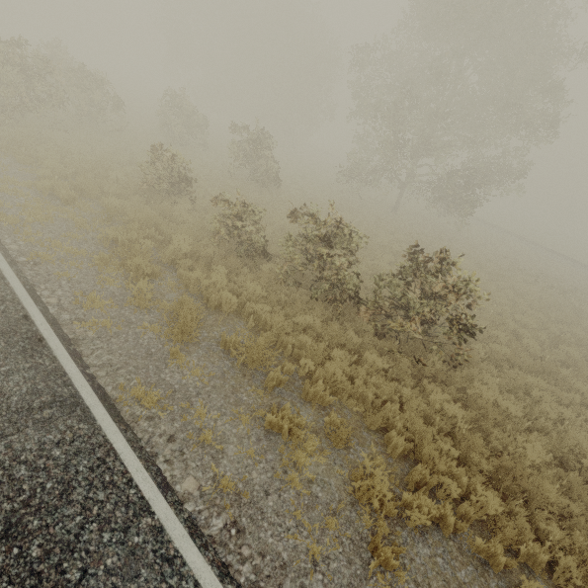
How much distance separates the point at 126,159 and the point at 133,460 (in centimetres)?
1593

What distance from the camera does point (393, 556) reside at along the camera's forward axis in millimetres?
4006

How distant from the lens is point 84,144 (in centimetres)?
1467

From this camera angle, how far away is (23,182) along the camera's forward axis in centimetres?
1030

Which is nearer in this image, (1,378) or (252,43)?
(1,378)

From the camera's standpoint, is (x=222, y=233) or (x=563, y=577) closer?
(x=563, y=577)

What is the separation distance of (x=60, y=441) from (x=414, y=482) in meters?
5.30

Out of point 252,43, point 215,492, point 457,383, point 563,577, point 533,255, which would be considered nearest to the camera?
point 215,492

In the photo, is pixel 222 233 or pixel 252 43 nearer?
pixel 222 233

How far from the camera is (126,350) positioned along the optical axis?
19.3 feet

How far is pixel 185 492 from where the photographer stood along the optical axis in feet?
13.7

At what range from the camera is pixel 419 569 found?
4.31 m

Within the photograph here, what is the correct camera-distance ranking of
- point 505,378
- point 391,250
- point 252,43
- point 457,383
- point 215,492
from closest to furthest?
point 215,492 → point 457,383 → point 505,378 → point 391,250 → point 252,43

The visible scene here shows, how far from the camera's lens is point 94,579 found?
10.2 feet

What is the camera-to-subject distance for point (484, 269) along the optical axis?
1932 cm

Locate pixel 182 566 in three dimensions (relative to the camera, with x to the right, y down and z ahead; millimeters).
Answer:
(-1214, 2966, 3439)

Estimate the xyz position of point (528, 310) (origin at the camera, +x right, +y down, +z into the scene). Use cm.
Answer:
(1079, 77, 1461)

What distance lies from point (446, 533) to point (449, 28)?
23.2 meters

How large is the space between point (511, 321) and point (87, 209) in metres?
15.8
